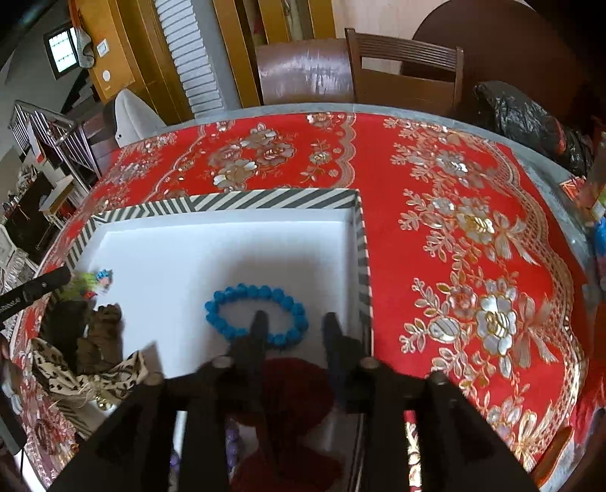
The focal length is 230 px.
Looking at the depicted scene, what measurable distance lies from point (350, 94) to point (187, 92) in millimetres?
741

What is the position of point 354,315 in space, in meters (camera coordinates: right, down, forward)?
(0.039, 0.036, 0.141)

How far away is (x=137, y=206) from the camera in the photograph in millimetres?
205

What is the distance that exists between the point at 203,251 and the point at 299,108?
0.340 m

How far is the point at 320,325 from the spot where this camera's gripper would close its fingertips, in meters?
0.027

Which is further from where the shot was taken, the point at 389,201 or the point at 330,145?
the point at 330,145

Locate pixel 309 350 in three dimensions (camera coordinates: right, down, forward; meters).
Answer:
(0.011, 0.058, 0.140)

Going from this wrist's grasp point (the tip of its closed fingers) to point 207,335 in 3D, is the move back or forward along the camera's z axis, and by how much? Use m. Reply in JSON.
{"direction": "forward", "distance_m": 0.024}

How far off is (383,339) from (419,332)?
27 mm

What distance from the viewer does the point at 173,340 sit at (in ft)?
0.505

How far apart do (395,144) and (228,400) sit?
32.2 cm

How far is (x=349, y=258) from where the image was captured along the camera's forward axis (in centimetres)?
17.1

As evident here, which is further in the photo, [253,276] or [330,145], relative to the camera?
[330,145]

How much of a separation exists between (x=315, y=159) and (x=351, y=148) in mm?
52

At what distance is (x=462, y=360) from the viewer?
11.6 centimetres

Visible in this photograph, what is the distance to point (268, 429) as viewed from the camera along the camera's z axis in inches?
3.81

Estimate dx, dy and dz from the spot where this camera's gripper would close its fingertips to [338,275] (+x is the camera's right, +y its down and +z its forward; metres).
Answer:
(0.032, -0.025, 0.038)

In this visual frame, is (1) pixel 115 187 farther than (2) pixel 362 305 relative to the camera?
Yes

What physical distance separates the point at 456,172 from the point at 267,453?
327 mm

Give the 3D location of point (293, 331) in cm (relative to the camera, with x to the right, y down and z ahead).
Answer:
(0.1, 4.6, 14.1)

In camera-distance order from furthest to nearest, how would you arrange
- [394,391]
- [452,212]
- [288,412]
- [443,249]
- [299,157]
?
[299,157] → [452,212] → [443,249] → [288,412] → [394,391]

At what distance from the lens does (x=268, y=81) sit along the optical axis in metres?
0.681

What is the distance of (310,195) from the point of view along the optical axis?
0.175 meters

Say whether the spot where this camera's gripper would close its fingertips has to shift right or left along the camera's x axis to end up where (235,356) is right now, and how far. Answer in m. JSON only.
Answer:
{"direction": "left", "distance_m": 0.024}

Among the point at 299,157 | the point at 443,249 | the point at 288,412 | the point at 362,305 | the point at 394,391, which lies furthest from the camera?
the point at 299,157

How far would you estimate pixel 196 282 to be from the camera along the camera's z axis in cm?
18.0

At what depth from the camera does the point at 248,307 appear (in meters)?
0.162
